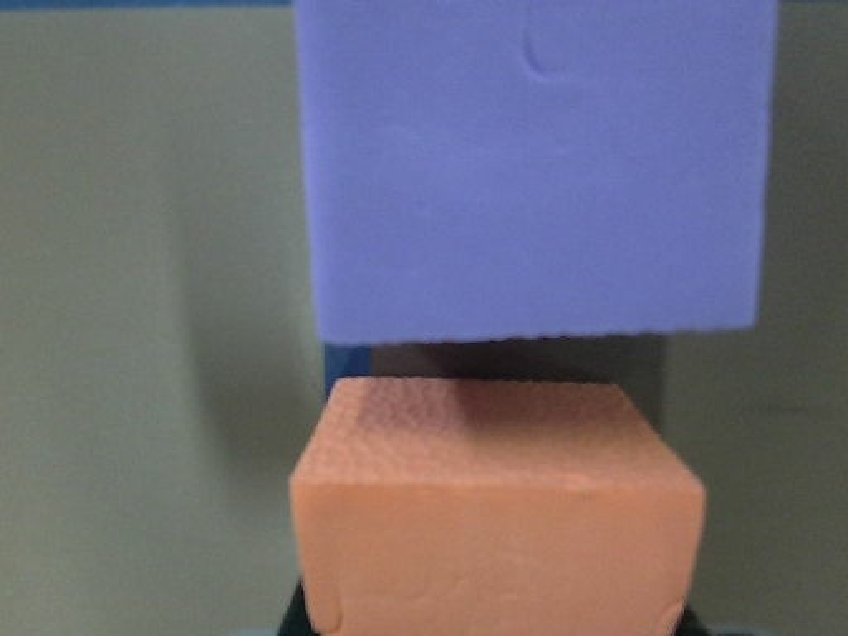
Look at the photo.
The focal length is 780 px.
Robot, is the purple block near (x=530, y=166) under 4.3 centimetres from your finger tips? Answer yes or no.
no
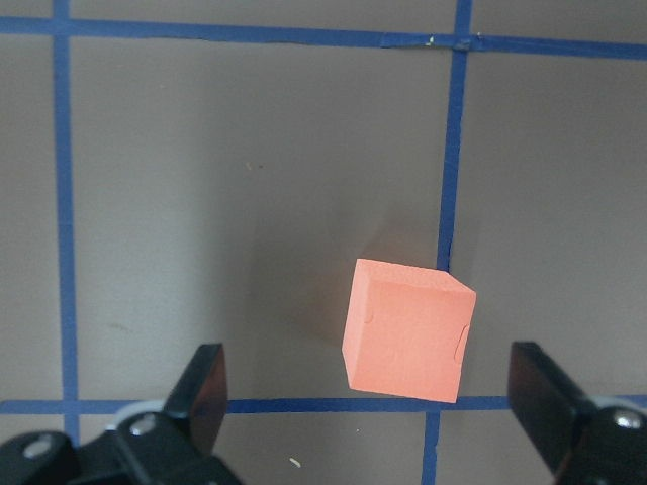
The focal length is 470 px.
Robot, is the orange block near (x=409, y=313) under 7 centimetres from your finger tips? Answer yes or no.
no
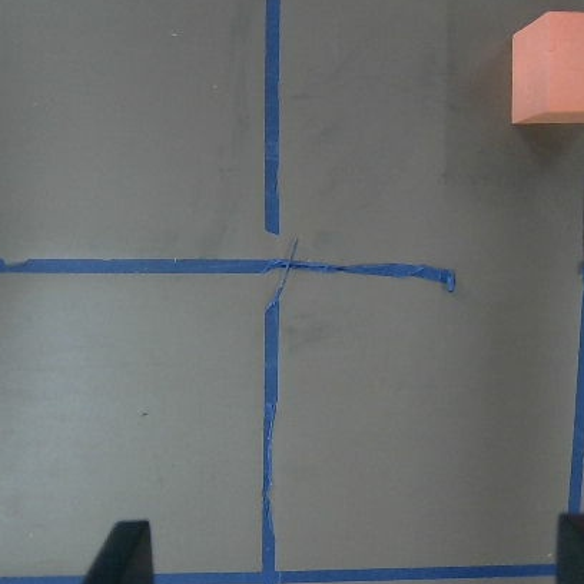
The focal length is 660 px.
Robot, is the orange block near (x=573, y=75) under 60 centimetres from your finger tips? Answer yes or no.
yes
